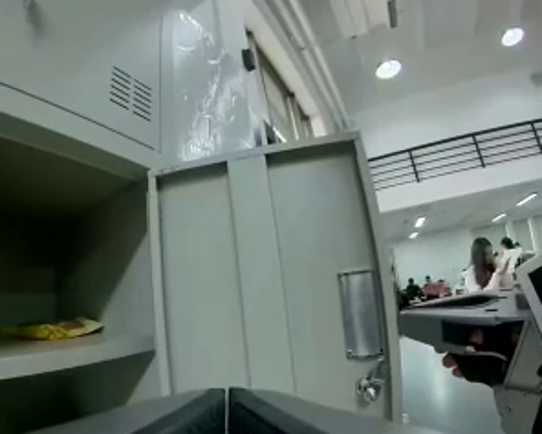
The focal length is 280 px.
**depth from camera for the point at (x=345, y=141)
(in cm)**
32.4

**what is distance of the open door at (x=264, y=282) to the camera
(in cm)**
28.4

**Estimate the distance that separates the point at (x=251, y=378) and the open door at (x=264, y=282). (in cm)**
10.2

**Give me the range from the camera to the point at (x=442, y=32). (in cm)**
347.2

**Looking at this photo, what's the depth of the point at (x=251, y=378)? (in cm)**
25.7

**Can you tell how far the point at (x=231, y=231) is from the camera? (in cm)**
30.8

